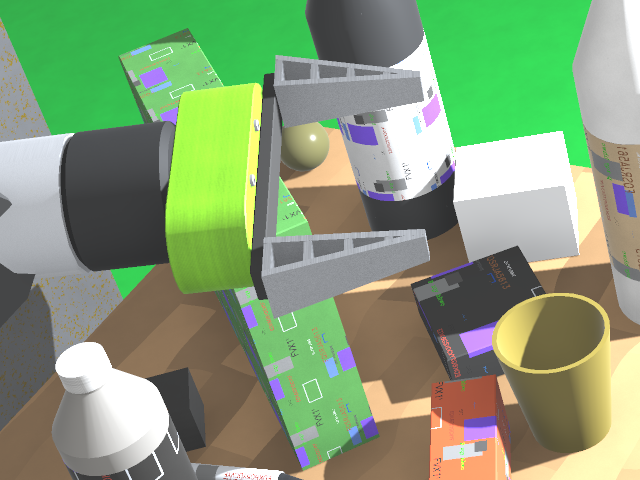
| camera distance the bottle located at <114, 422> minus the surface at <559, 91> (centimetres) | -158.5 |
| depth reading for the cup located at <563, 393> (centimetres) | 95.8 |
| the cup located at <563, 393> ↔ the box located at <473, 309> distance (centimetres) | 13.8 |
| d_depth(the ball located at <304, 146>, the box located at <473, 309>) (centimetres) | 20.1 |
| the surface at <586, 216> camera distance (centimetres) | 117.4 |
